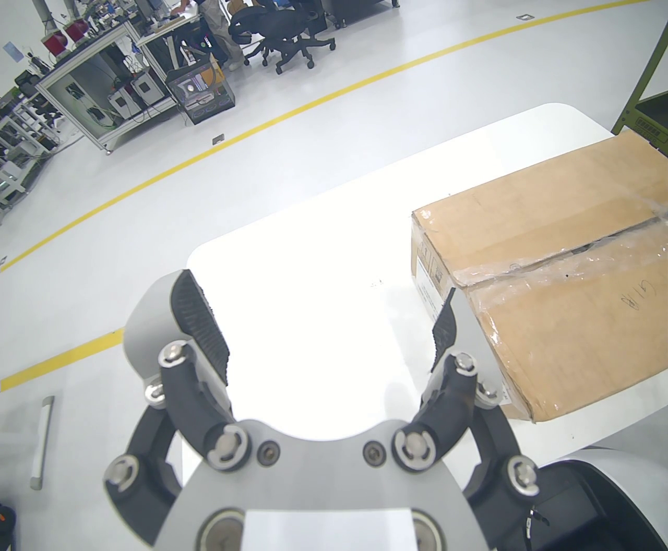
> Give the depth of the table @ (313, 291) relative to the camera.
48.4 cm.
